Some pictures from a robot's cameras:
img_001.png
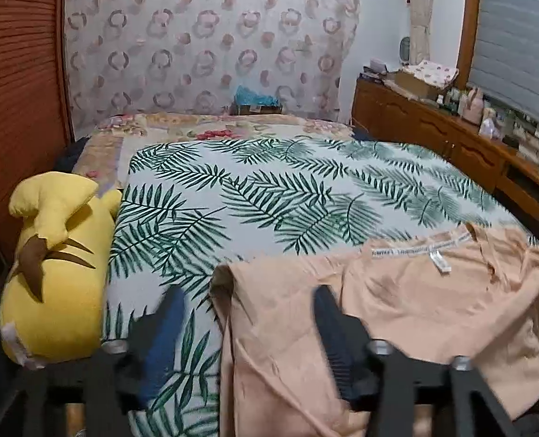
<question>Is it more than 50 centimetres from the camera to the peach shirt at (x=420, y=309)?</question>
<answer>No</answer>
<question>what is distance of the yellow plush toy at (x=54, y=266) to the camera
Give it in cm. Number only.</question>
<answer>30.0</answer>
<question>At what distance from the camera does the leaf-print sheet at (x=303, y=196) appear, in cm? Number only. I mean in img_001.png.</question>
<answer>37.2</answer>
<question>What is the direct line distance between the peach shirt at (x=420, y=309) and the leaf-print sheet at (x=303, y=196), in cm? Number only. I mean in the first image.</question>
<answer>20.2</answer>
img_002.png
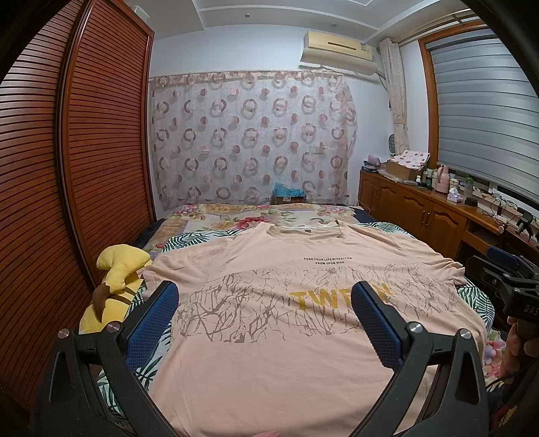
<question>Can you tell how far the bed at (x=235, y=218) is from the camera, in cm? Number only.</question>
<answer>134.7</answer>
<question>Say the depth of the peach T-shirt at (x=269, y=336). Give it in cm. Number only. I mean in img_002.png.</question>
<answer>22.5</answer>
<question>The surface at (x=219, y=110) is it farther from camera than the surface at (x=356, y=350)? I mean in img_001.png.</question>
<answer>Yes</answer>
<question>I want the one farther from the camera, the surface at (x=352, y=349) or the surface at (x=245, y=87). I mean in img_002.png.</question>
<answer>surface at (x=245, y=87)</answer>
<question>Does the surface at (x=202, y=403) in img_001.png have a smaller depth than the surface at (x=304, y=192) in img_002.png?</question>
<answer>Yes</answer>
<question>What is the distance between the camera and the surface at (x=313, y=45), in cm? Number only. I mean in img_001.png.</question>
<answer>188.0</answer>
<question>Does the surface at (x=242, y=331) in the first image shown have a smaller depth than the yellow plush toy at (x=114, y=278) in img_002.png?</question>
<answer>Yes</answer>
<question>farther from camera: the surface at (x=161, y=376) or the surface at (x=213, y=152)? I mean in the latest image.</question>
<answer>surface at (x=213, y=152)</answer>
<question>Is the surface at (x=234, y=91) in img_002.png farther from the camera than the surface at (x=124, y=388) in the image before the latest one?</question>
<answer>Yes</answer>
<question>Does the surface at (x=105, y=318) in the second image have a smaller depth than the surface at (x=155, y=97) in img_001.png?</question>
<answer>Yes</answer>
